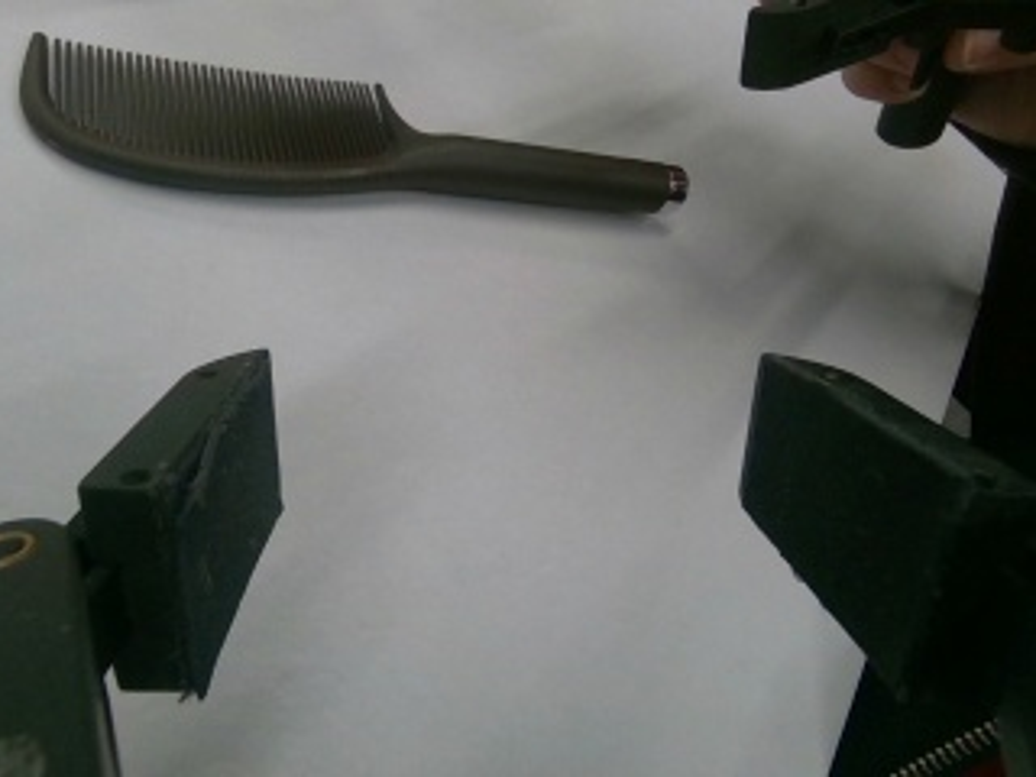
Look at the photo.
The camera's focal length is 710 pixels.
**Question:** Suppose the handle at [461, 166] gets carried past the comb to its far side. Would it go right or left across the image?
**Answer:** Left

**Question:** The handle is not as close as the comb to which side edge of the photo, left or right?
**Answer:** Left

